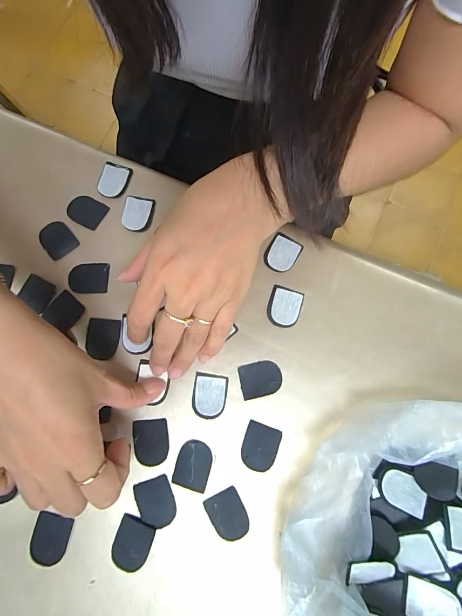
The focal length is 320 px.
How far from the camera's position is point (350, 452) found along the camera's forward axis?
228mm

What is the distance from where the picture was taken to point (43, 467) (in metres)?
0.19

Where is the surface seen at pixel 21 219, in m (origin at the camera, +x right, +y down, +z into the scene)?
(-0.193, -0.081, 0.294)

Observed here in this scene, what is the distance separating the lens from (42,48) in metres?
1.38

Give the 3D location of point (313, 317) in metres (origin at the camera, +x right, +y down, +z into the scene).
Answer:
(0.070, 0.008, 0.272)

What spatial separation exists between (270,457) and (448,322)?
7.46 inches

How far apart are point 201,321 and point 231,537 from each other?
0.533ft

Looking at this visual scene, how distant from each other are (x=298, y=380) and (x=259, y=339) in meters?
0.05

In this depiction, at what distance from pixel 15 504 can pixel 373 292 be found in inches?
13.12

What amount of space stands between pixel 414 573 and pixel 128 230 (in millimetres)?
335

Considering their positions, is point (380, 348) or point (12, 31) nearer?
point (380, 348)

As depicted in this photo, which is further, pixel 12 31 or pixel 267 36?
pixel 12 31

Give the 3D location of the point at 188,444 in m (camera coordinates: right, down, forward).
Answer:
(-0.033, 0.107, 0.251)

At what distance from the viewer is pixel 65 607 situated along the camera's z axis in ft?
0.74

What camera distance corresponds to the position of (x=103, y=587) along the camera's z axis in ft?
0.76

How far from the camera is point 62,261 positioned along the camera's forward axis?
281 mm

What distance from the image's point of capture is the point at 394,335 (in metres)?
0.27

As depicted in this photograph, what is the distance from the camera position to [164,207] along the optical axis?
306mm

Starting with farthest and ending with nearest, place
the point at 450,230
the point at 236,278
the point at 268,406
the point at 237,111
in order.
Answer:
the point at 450,230 > the point at 237,111 > the point at 268,406 > the point at 236,278

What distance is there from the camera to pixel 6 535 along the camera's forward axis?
0.779 ft

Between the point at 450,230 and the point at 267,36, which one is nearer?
the point at 267,36

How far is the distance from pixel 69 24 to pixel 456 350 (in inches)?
78.37

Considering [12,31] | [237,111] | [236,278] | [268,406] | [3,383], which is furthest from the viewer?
[12,31]
